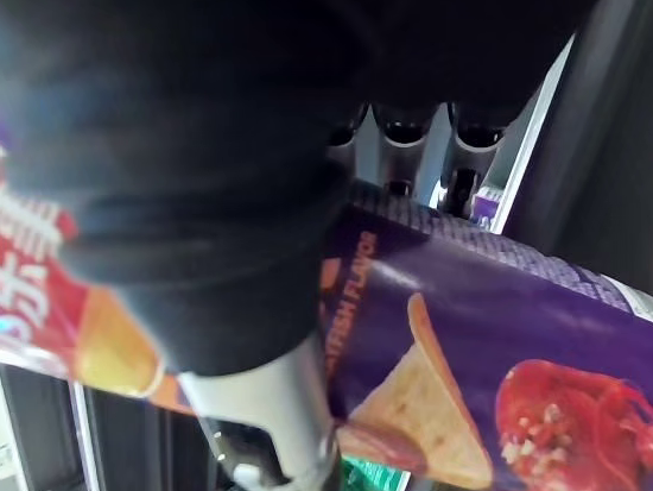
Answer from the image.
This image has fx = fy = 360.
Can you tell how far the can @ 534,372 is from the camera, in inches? It's about 3.6 in away.
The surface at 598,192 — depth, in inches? Estimated at 6.2 in.
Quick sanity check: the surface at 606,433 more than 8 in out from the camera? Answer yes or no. No.
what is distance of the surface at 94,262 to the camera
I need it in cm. About 5.4 cm from the camera.
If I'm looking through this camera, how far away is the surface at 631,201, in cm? Close to 15.5 cm.
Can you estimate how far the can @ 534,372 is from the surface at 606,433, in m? They're about 0.027 m apart.
